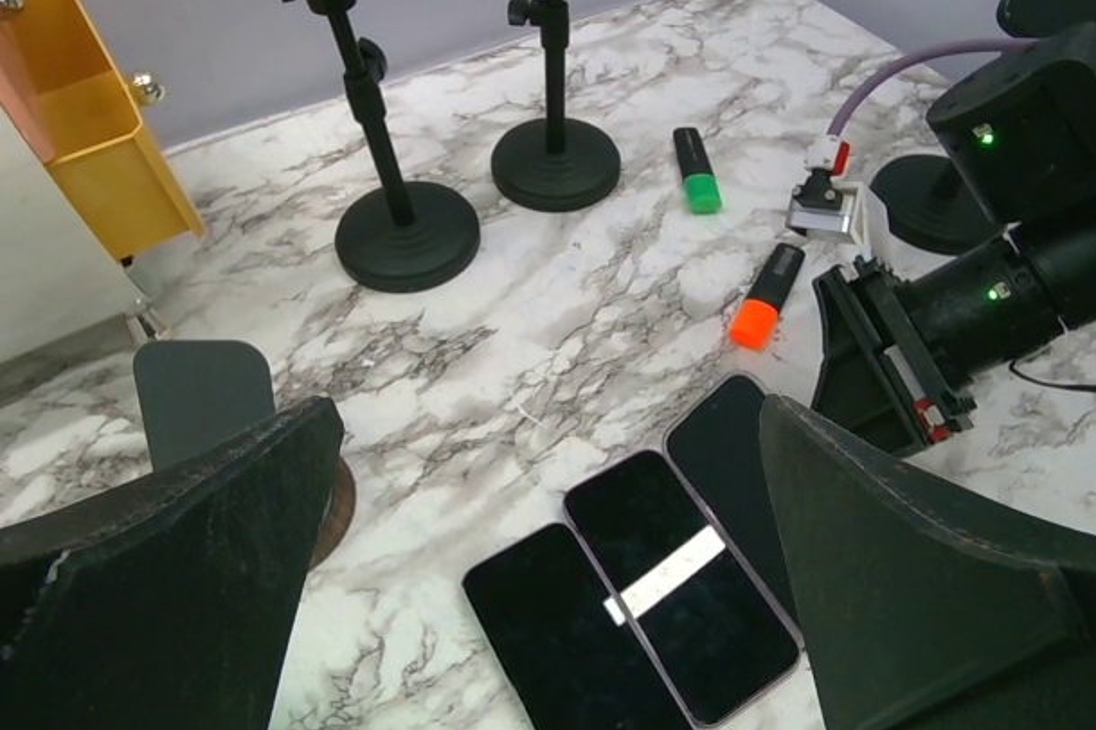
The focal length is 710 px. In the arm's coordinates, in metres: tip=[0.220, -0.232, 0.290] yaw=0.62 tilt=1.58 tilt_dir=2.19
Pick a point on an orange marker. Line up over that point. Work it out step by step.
Orange marker: pixel (758, 315)
Going straight down, the gripper lands at: (555, 707)
Offset right in the image ≈ 0.139 m
Offset up in the image ≈ 0.248 m
Image right, in the arm's axes = (cos(yaw), sin(yaw)) = (cos(0.62), sin(0.62)) = (0.814, 0.581)
Image up, in the arm's axes = (-sin(yaw), cos(yaw)) = (-0.581, 0.814)
Move = offset right × image right + offset up × image up = 0.139 × (0.814, 0.581) + 0.248 × (-0.581, 0.814) = (-0.031, 0.283) m
Goal = tip + move = (0.220, -0.232) + (-0.031, 0.283) = (0.189, 0.051) m
Length of the move = √((-0.031)² + 0.283²) = 0.285 m
Already lined up (within 0.02 m)? 0.285 ≥ 0.02, so no
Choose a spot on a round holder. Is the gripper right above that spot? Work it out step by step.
Round holder: pixel (393, 259)
Going straight down, the gripper lands at: (555, 707)
Offset right in the image ≈ -0.128 m
Offset up in the image ≈ 0.297 m
Image right, in the arm's axes = (cos(yaw), sin(yaw)) = (cos(0.62), sin(0.62)) = (0.814, 0.581)
Image up, in the arm's axes = (-sin(yaw), cos(yaw)) = (-0.581, 0.814)
Move = offset right × image right + offset up × image up = -0.128 × (0.814, 0.581) + 0.297 × (-0.581, 0.814) = (-0.277, 0.167) m
Goal = tip + move = (0.220, -0.232) + (-0.277, 0.167) = (-0.057, -0.065) m
Length of the move = √((-0.277)² + 0.167²) = 0.323 m
Lined up (within 0.02 m)? 0.323 ≥ 0.02, so no
